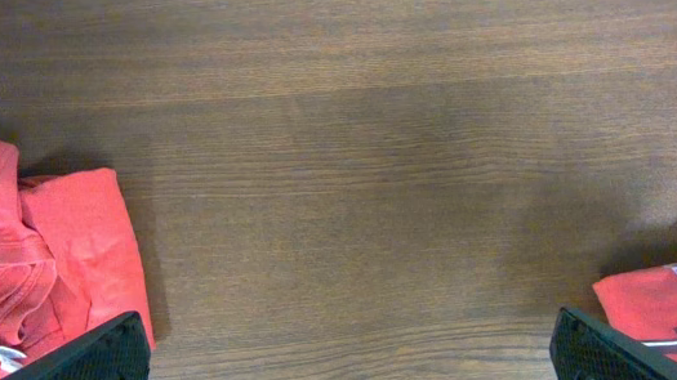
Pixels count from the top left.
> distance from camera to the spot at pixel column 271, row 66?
44 cm
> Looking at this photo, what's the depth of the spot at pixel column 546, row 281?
37 cm
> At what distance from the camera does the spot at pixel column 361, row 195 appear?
40 cm
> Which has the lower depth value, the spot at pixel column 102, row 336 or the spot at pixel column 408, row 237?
the spot at pixel column 102, row 336
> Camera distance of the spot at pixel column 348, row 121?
42 cm
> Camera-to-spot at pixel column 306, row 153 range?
41 cm
